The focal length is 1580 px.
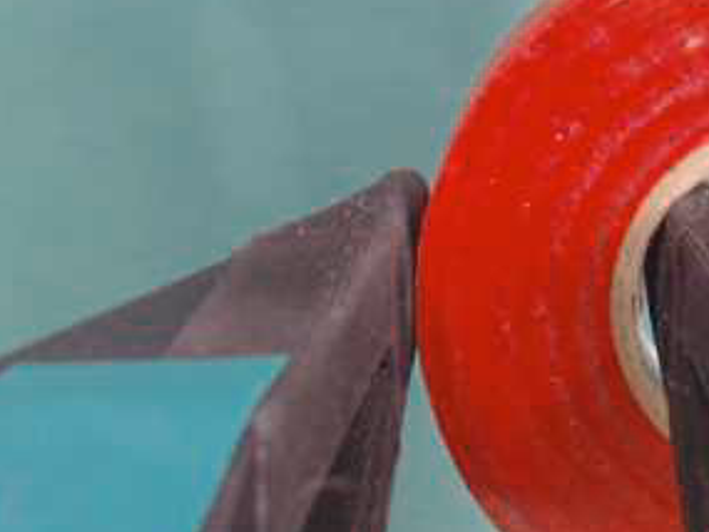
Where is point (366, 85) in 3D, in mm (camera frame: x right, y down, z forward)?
(2, -27, 235)

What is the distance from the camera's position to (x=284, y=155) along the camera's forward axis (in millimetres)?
238

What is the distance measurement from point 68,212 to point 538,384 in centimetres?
12.1

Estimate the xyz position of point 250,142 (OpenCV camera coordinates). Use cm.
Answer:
(-1.6, -1.8, 23.7)

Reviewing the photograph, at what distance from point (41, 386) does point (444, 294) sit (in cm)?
4.9

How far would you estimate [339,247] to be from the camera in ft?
0.429

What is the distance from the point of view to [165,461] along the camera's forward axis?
85 millimetres

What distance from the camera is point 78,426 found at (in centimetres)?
8.7

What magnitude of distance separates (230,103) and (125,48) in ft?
0.057

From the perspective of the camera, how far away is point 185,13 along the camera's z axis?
235 millimetres

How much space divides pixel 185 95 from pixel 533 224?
114 millimetres

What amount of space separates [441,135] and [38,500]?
6.31 inches

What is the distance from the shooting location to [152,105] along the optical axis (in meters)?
0.237

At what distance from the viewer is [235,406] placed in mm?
90

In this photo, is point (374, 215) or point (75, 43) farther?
point (75, 43)

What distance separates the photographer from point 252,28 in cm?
23.5

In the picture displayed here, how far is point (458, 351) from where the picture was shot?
0.445 feet

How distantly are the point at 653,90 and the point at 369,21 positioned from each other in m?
0.110

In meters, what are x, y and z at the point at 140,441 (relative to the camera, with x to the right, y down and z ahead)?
(-0.011, 0.009, 0.086)

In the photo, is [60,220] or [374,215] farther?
[60,220]
